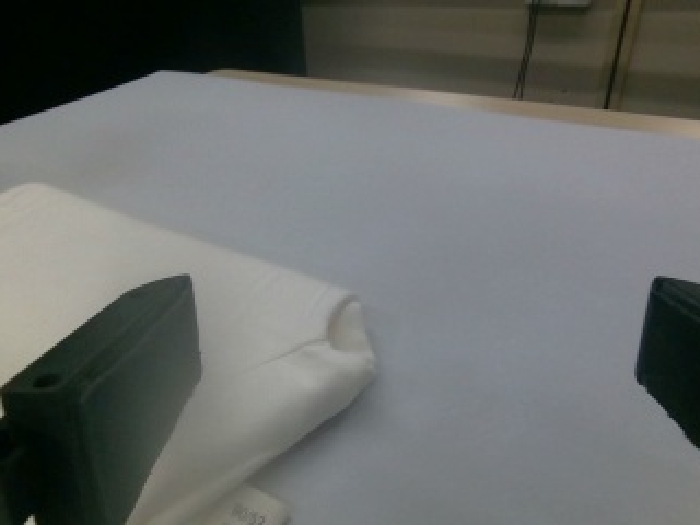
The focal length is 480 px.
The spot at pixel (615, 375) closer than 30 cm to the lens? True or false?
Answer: true
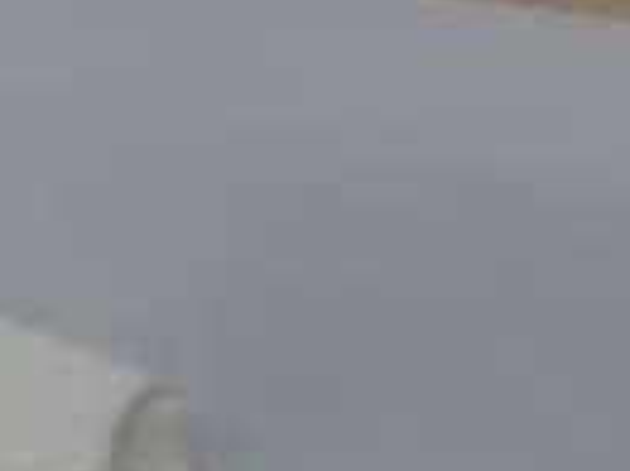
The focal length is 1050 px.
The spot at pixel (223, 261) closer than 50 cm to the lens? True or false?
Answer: true
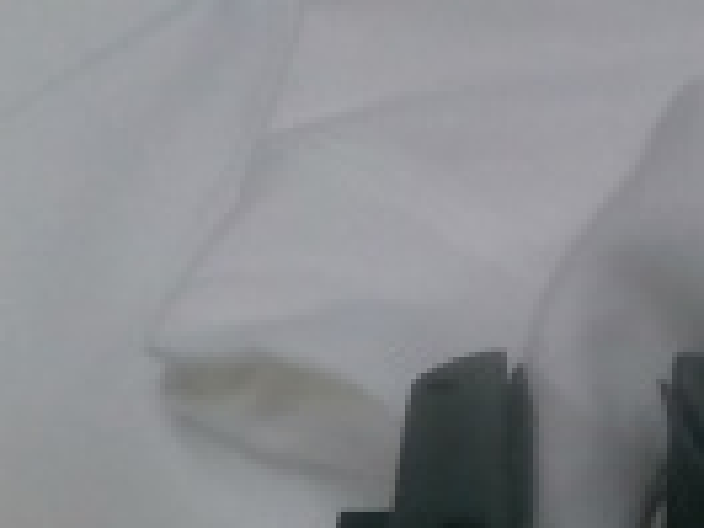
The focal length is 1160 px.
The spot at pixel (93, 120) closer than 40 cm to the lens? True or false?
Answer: true
